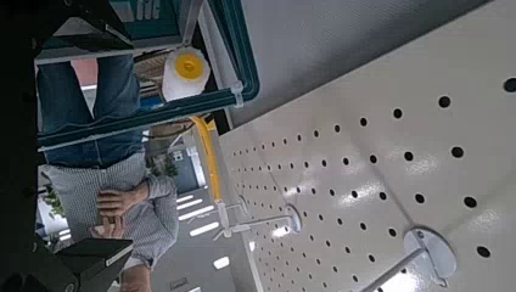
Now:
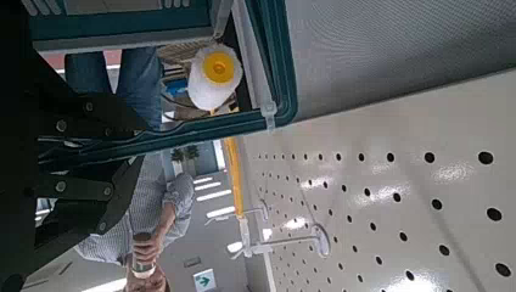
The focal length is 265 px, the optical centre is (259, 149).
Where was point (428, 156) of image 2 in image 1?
[363, 121]
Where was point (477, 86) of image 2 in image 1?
[385, 60]
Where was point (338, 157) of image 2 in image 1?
[299, 138]
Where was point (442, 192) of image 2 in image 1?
[375, 148]
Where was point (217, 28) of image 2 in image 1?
[185, 35]
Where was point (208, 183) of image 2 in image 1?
[190, 201]
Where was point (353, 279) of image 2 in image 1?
[323, 246]
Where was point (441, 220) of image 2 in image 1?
[377, 172]
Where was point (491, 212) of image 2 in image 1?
[406, 155]
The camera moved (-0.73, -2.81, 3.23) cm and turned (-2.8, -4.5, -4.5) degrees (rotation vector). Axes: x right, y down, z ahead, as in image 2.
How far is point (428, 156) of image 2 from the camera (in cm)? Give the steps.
Match in image 1: (363, 121)
Lens distortion: small
With the camera's turn undone = (363, 121) rotated by (2.8, 4.5, 4.5) degrees = (391, 116)
Shift in y = 116 − 156 = -40 px
Pixels from centre = 116 − 149 = -33 px
Depth = (focal length × move down − pixels from centre × move ahead) ÷ shift = (265 × (-2.81) − (-33) × 3.23) ÷ (-40) = (-744.65 − (-106.59)) ÷ (-40) = -638.06 ÷ (-40) = 16.0 cm
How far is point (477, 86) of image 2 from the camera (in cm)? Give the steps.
Match in image 1: (385, 60)
Lens distortion: small
With the camera's turn undone = (385, 60) rotated by (2.8, 4.5, 4.5) degrees = (422, 53)
Shift in x = 422 − 477 = -55 px
Pixels from centre = 422 − 259 = 163 px
Depth = (focal length × move right − pixels from centre × move ahead) ÷ shift = (265 × (-0.73) − 163 × 3.23) ÷ (-55) = (-193.45 − 526.49) ÷ (-55) = -719.94 ÷ (-55) = 13.1 cm
